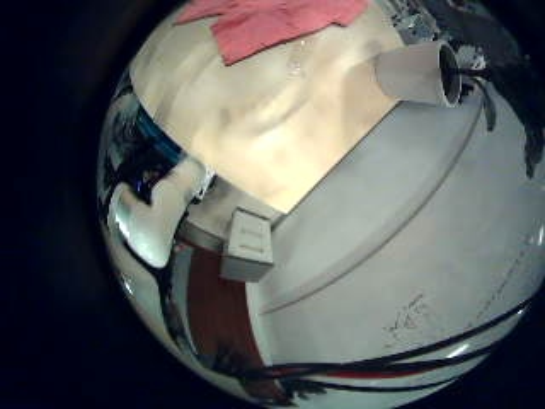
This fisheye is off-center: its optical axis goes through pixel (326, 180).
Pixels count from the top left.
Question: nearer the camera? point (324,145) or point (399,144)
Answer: Point (324,145).

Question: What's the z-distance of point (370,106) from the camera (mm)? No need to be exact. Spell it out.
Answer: Three hundred sixty-seven millimetres.

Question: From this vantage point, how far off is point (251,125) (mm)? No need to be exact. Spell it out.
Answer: Two hundred seventy-seven millimetres.

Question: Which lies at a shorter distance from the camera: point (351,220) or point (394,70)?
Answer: Point (394,70).

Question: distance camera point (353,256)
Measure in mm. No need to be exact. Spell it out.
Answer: Six hundred sixty-five millimetres.

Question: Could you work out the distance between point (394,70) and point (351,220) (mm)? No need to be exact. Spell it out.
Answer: Seven hundred eighty-six millimetres.

